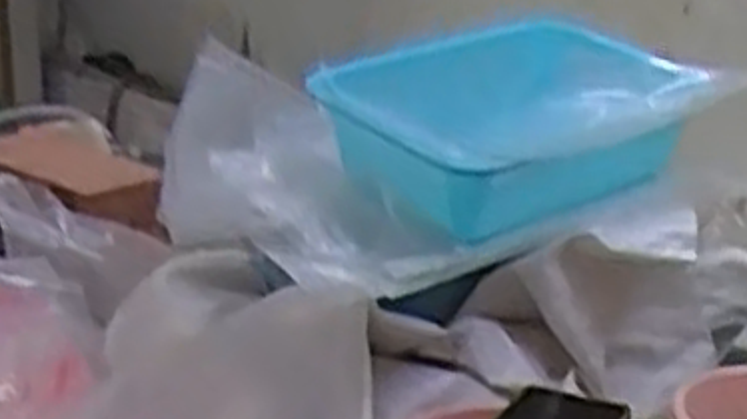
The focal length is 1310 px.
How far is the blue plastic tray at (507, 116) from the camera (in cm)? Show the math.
Edge pixels: (344, 166), (708, 76)
Physical span ~ 27.0 cm
Span in pixels = sqrt((708 - 344)**2 + (166 - 76)**2) = 375 px
Depth = focal length * physical span / span in pixels = 1310 * 27.0 / 375 = 94.3 cm
